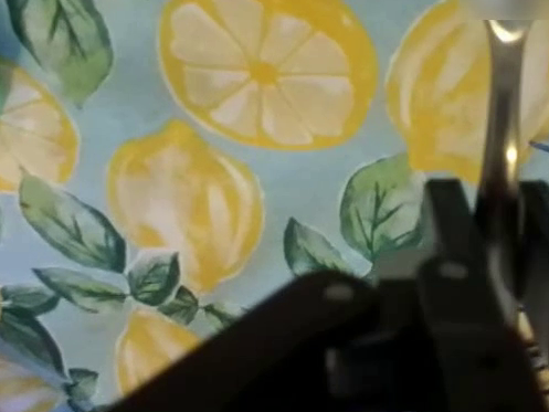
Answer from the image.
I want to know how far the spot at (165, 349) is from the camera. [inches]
15.5 in
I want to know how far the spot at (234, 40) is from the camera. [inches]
11.3 in
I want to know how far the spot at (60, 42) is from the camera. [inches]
11.9 in
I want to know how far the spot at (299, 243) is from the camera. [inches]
13.4 in
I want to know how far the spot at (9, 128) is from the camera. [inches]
13.2 in
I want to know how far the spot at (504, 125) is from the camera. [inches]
6.4 in
